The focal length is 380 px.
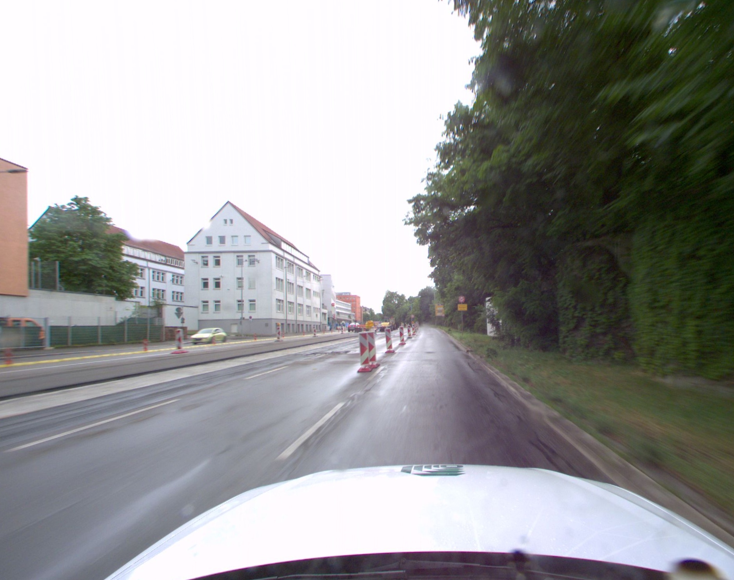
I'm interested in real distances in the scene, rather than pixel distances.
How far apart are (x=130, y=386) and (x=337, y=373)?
526 centimetres

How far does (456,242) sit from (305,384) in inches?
358

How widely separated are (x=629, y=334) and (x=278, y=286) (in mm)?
65385

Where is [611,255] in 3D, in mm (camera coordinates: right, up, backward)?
(7419, 1048, -10578)

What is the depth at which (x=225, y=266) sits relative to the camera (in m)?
68.7

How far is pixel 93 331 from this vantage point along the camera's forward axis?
34.0m

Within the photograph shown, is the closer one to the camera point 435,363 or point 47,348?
point 435,363

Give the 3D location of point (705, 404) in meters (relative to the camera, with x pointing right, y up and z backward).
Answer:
(5.59, -1.85, -5.34)

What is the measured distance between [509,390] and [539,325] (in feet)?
25.2

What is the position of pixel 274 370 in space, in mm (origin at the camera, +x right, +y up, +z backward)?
(-2912, -2662, -12992)

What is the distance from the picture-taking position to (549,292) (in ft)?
50.7

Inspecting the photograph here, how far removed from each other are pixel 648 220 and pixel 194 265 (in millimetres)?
70594

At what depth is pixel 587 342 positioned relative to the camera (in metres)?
11.1

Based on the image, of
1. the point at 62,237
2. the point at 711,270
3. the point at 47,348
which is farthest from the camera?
the point at 62,237

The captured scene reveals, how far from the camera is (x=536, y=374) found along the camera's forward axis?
844 centimetres

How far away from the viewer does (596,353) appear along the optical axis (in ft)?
35.7

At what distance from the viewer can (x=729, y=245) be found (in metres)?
6.07

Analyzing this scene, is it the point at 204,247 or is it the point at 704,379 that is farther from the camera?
the point at 204,247

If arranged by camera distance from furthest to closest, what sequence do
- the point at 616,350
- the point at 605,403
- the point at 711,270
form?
the point at 616,350 → the point at 711,270 → the point at 605,403

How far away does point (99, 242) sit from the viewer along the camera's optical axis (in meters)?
57.9

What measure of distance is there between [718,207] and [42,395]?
14.9 metres

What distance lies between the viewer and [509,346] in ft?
56.3

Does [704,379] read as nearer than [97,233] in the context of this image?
Yes
